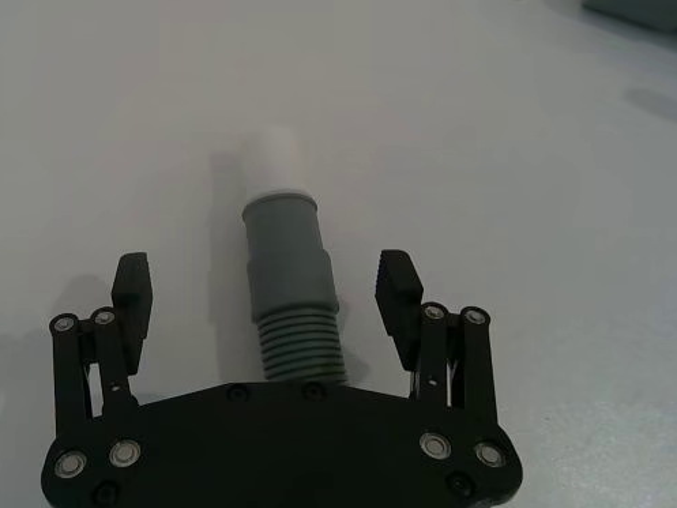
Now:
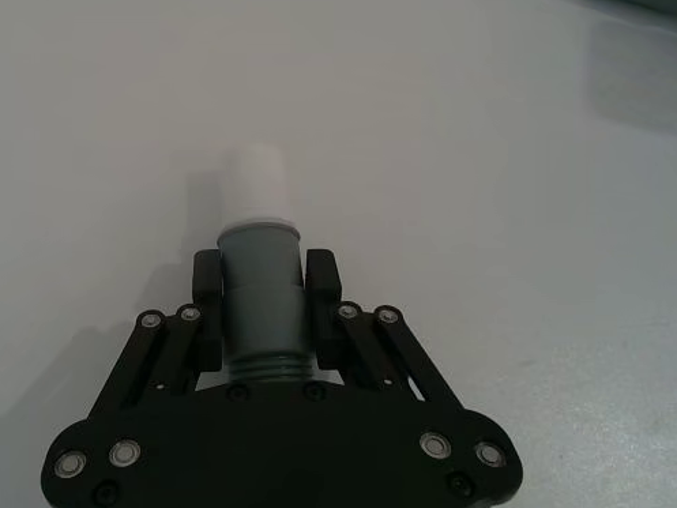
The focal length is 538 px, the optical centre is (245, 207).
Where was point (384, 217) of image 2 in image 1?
[391, 209]
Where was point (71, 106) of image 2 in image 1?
[101, 98]
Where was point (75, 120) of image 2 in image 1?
[104, 110]
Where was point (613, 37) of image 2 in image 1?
[611, 52]
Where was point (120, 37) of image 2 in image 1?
[148, 36]
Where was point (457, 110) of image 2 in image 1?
[461, 114]
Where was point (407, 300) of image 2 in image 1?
hidden
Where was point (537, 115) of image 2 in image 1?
[537, 121]
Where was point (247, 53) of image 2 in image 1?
[266, 55]
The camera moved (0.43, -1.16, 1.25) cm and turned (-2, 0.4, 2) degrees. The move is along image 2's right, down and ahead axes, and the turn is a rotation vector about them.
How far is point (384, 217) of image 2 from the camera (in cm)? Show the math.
Match in image 1: (391, 209)
Lens distortion: small
With the camera's turn undone = (391, 209) rotated by (2, -0.4, -2) degrees = (387, 185)
Disparity in y = 185 - 217 = -32 px
Pixels from centre = 185 - 207 = -22 px
Depth = (focal length * move down - pixels from centre * move ahead) / disparity = (538 * (-1.16) - (-22) * 1.25) / (-32) = (-624.08 - (-27.5)) / (-32) = -596.58 / (-32) = 18.6 cm
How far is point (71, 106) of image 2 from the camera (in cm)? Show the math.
Match in image 1: (101, 98)
Lens distortion: small
With the camera's turn undone = (101, 98) rotated by (2, -0.4, -2) degrees = (92, 83)
Disparity in y = 83 - 106 = -23 px
Pixels from centre = 83 - 207 = -124 px
Depth = (focal length * move down - pixels from centre * move ahead) / disparity = (538 * (-1.16) - (-124) * 1.25) / (-23) = (-624.08 - (-155)) / (-23) = -469.08 / (-23) = 20.4 cm
